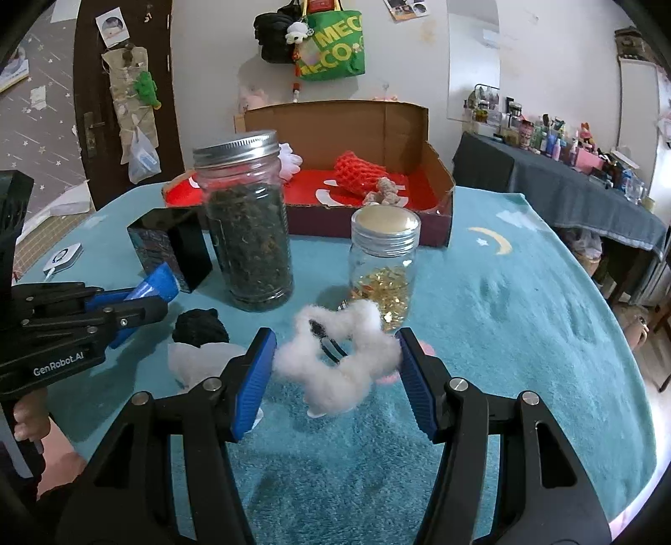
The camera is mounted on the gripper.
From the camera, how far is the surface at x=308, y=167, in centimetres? Looks like 49.1 centimetres.
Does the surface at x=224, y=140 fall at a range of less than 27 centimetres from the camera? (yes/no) Yes
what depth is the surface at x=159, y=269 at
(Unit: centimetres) About 15.5 centimetres.
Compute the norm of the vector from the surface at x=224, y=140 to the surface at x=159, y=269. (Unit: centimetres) Just about 10.1 centimetres.
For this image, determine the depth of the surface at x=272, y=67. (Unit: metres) Around 1.114 metres.
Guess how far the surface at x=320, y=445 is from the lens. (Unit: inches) The depth is 4.5 inches.
